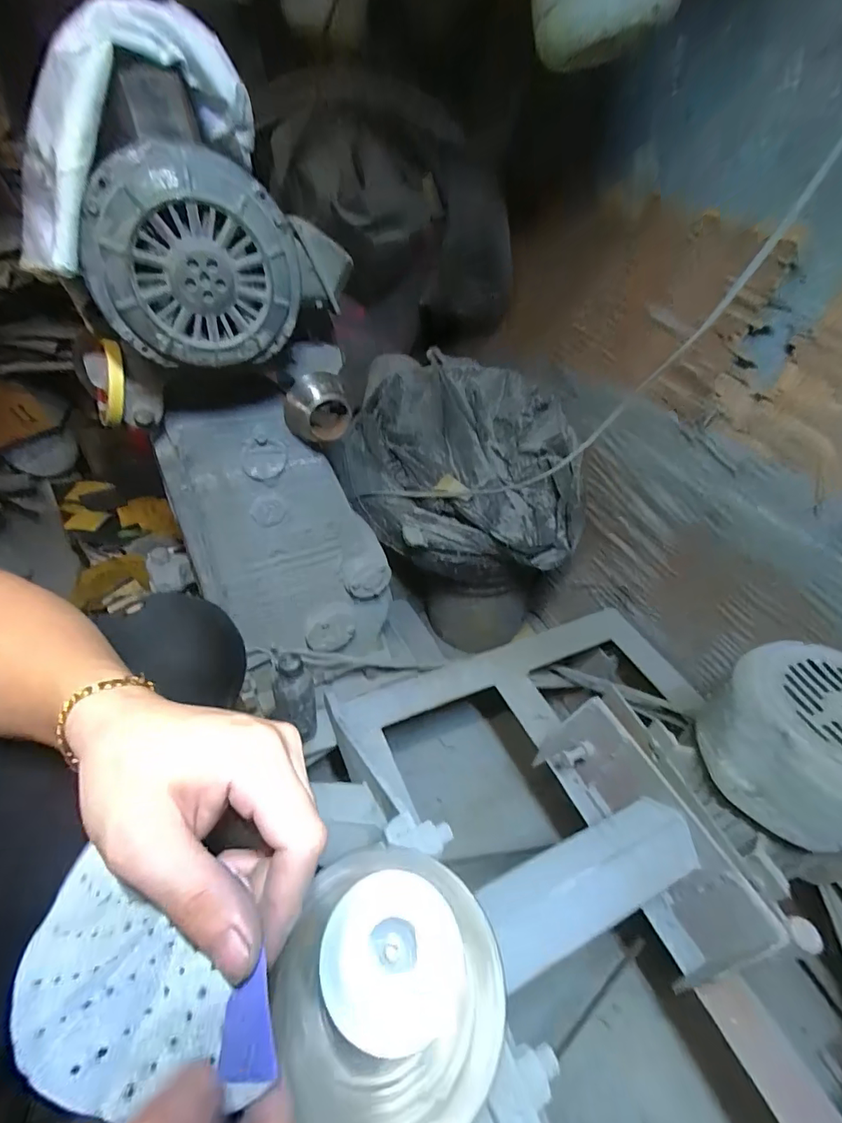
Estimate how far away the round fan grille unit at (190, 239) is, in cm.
41.5
